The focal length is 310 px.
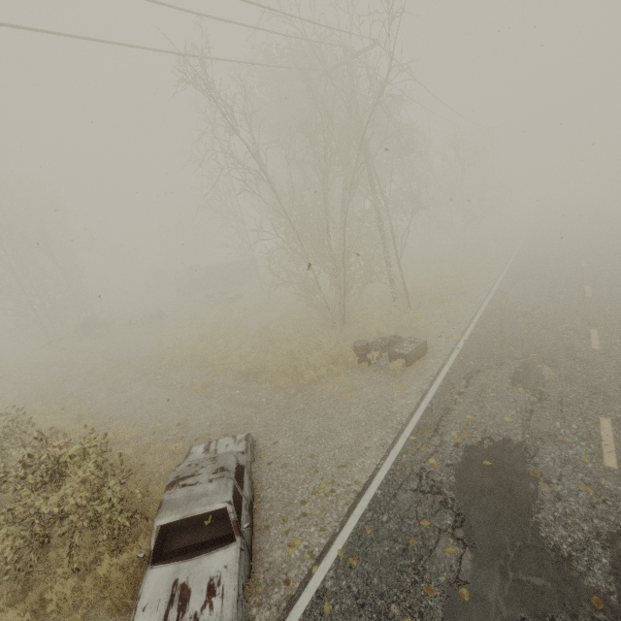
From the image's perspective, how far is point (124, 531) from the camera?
620 cm

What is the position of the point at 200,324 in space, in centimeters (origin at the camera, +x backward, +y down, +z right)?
(-2047, 93, -726)

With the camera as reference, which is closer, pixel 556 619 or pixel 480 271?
pixel 556 619

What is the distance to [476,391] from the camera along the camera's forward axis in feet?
27.9

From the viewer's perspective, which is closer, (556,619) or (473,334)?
(556,619)

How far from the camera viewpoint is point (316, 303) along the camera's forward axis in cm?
1577

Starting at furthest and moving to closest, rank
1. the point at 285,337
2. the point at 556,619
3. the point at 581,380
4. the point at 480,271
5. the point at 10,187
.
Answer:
the point at 10,187
the point at 480,271
the point at 285,337
the point at 581,380
the point at 556,619

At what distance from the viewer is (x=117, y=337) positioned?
72.3ft

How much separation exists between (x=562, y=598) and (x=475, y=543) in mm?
1083

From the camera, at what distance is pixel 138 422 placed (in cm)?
1099

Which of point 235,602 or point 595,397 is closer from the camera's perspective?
point 235,602

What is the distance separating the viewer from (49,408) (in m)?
12.4

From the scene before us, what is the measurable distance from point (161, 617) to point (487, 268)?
22609 millimetres

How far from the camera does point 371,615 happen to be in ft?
14.2

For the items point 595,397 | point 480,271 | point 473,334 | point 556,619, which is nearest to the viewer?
point 556,619

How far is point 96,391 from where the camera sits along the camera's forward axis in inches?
557

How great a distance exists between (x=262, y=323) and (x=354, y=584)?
49.7 ft

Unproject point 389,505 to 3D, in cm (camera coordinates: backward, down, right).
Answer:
(-587, 368, 150)

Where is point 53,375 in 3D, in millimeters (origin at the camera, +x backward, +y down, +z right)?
(-17266, 3588, -14271)

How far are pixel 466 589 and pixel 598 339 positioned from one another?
9.15m

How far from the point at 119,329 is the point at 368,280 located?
1994 cm

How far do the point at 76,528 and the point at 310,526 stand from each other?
4.31 m

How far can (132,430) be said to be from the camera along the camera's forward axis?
1045cm
